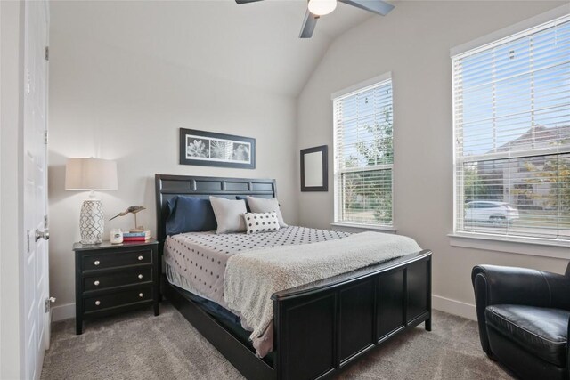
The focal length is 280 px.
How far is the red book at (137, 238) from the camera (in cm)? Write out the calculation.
Endpoints: (122, 238), (149, 238)
True size ≈ 26.9 cm
Size in pixels = 149 − 122 = 27 px
Depth = focal length × true size / size in pixels = 280 × 26.9 / 27 = 279.0 cm
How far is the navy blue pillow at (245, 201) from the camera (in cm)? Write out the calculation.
Endpoints: (236, 195), (250, 211)
True size ≈ 29.1 cm
Size in pixels = √((250 − 236)² + (211 − 195)²) = 21 px
Depth = focal length × true size / size in pixels = 280 × 29.1 / 21 = 388.0 cm
